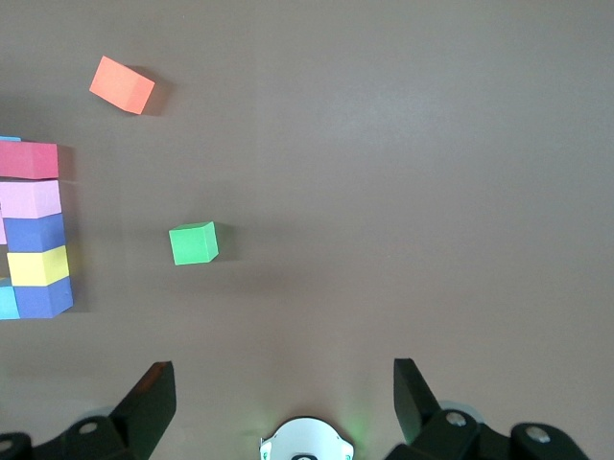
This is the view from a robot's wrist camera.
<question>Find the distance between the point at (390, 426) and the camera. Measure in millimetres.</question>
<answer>Close to 746 millimetres.</answer>
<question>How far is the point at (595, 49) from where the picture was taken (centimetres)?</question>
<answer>That's 59.8 centimetres.</answer>
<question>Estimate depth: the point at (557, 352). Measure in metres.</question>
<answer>0.703 metres.</answer>
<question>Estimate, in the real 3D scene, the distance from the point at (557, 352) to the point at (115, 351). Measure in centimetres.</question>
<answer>Roughly 86.0 centimetres in a straight line.</answer>
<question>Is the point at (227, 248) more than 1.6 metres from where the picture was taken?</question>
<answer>No.</answer>
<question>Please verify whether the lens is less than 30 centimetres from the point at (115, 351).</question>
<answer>No.</answer>
